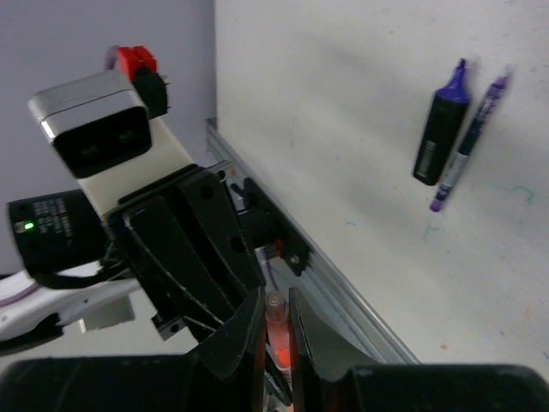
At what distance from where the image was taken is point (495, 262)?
0.853 feet

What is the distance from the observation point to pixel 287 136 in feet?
1.526

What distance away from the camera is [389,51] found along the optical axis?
0.929 feet

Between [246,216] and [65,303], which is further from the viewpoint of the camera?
[246,216]

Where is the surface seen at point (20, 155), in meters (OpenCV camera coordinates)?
(-0.454, -0.097, 0.579)

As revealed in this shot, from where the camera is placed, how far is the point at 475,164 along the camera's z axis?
25.0cm

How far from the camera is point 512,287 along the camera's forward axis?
0.254 metres

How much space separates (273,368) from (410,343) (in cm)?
26.7

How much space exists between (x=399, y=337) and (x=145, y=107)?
14.36 inches

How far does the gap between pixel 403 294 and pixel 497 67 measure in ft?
0.768

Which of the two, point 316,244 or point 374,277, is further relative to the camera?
point 316,244

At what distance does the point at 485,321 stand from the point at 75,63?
657 millimetres

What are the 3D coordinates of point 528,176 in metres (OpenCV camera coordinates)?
(0.164, -0.023, 0.221)

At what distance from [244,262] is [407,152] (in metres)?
0.193

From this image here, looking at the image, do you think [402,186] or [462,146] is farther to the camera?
[402,186]

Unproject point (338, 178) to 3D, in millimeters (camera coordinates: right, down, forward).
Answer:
(67, -39, 397)

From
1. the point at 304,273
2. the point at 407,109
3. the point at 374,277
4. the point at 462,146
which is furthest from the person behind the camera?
the point at 304,273

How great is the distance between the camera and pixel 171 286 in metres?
0.174

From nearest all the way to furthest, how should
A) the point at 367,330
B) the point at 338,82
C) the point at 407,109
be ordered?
the point at 407,109
the point at 338,82
the point at 367,330

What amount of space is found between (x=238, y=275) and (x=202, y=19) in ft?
1.862

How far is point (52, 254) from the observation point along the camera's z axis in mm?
221

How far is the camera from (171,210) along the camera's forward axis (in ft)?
0.587

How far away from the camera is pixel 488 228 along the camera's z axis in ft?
0.842
